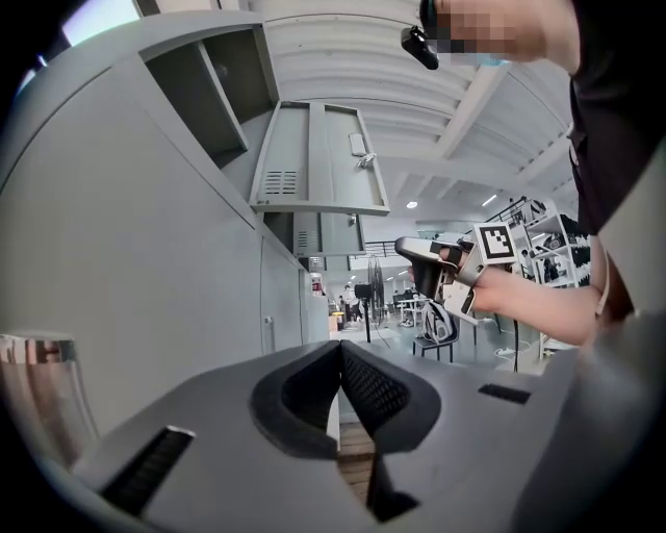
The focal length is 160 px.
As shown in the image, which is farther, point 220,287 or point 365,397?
point 220,287

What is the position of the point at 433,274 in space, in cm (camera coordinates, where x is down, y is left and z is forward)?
(1.7, -17.7, 26.0)

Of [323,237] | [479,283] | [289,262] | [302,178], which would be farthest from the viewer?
[323,237]

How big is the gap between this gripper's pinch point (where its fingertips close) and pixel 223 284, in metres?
0.15

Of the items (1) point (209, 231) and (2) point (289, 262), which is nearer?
(1) point (209, 231)

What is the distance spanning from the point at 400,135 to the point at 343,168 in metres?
1.81

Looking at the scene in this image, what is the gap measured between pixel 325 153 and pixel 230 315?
352 millimetres

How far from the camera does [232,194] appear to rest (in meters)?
0.18

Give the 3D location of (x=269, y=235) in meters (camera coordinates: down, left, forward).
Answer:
(-0.061, 0.140, 0.309)

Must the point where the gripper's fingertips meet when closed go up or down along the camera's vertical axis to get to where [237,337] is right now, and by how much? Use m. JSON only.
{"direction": "down", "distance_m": 0.040}

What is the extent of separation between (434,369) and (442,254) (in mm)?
208

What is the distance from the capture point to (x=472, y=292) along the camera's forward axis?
199mm

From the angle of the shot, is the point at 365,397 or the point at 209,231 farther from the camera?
the point at 209,231

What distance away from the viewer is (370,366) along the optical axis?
73mm

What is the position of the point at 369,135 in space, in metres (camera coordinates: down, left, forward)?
(-1.431, -0.371, 1.432)

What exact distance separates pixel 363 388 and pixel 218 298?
16.6 cm

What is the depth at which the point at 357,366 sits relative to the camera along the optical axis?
83 mm

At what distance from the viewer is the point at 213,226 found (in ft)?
0.48

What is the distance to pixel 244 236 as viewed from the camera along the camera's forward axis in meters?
0.21

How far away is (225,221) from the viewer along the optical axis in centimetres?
16.8

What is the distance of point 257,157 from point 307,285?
0.52 m

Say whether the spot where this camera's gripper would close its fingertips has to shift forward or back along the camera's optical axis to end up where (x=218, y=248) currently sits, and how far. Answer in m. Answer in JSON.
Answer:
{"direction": "forward", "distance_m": 0.044}

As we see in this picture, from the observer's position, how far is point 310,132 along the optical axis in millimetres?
317

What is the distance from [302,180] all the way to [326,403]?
1.081 feet

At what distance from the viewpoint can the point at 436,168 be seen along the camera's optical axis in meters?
1.57

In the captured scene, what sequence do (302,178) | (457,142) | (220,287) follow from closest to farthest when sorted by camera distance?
(220,287), (302,178), (457,142)

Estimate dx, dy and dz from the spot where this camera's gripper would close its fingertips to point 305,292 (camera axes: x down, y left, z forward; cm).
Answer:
(4.7, 12.3, 46.4)
